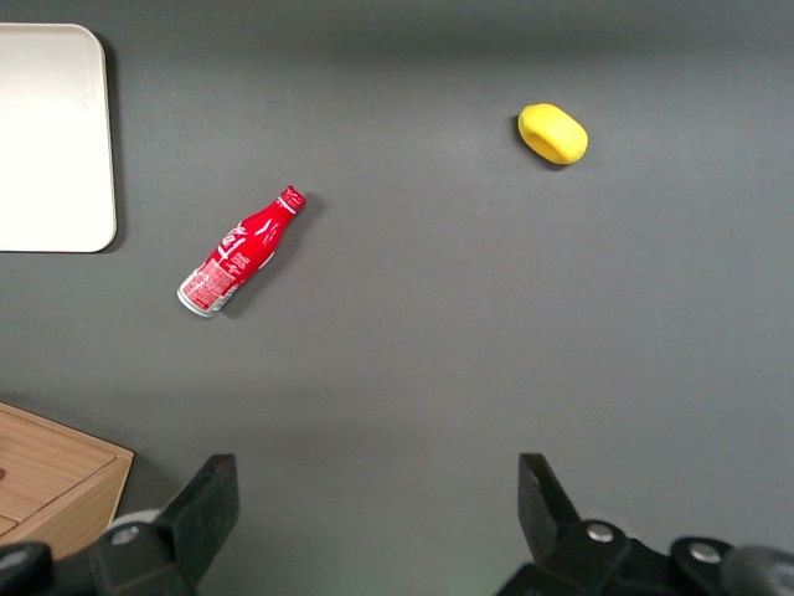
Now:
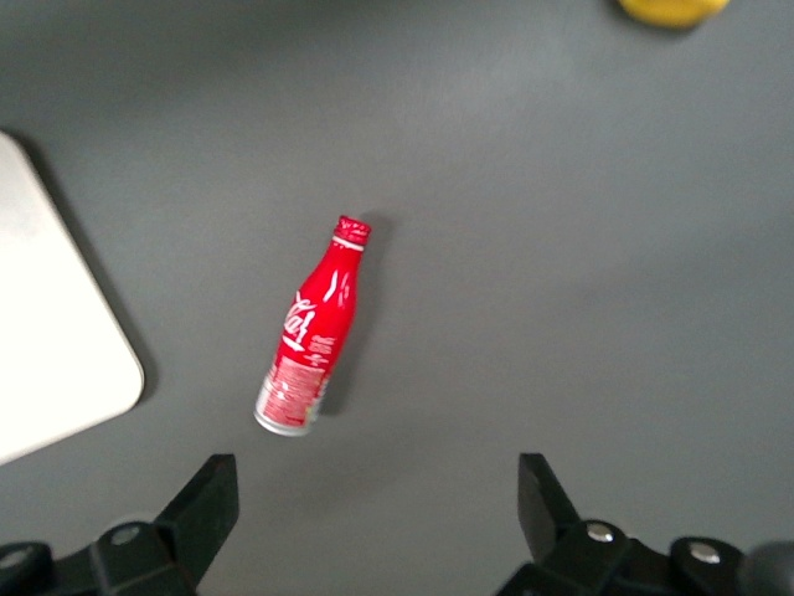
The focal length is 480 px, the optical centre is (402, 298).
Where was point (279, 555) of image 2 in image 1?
[151, 400]
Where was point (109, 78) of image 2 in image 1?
[182, 34]
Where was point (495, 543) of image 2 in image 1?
[304, 454]
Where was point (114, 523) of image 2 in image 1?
[47, 328]
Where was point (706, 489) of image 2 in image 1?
[460, 477]
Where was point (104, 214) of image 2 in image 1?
[139, 117]
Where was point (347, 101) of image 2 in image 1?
[328, 116]
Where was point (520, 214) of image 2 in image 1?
[408, 236]
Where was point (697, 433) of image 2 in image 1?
[468, 435]
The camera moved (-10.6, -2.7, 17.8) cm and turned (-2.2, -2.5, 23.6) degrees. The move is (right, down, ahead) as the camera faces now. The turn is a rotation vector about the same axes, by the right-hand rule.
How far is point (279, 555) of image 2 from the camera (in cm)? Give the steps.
Same point in image 1: (151, 400)
Lens distortion: small
Without the rotation = (151, 400) rotated by (2.2, 2.5, -23.6) degrees = (235, 464)
Disparity in y = 464 - 555 = -91 px
Pixels from centre = 464 - 298 = 166 px
Depth = (focal length * move down - pixels from centre * move ahead) / disparity = (480 * (-2.7) - 166 * 17.8) / (-91) = (-1296 - 2954.8) / (-91) = -4250.8 / (-91) = 46.7 cm
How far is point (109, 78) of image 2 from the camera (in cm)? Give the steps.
Same point in image 1: (182, 34)
Lens distortion: small
Without the rotation = (182, 34) rotated by (2.2, 2.5, -23.6) degrees = (113, 123)
Disparity in y = 123 - 78 = 45 px
Pixels from centre = 123 - 298 = -175 px
Depth = (focal length * move down - pixels from centre * move ahead) / disparity = (480 * (-2.7) - (-175) * 17.8) / 45 = (-1296 - (-3115)) / 45 = 1819 / 45 = 40.4 cm
